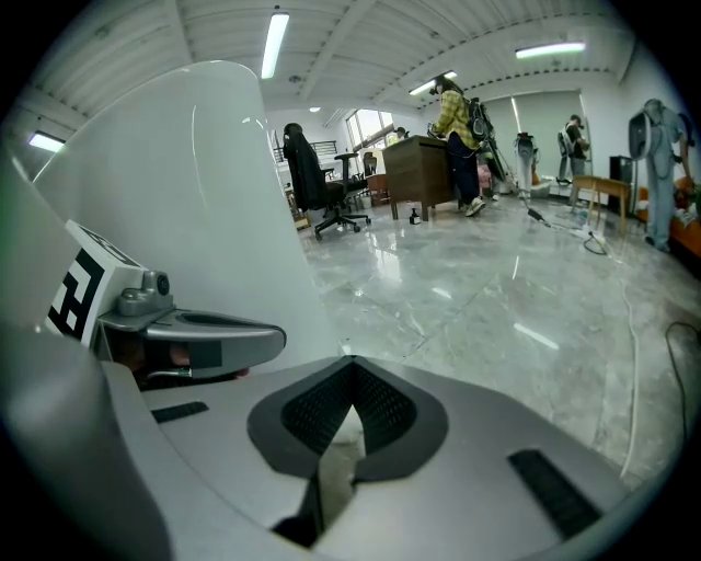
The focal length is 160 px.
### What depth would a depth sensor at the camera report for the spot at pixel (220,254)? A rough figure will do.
~172 millimeters

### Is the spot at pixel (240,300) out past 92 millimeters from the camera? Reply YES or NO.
YES

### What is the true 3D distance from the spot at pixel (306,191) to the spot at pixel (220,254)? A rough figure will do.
~1289 millimeters

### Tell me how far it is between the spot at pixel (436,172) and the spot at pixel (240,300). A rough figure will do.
~1716 millimeters

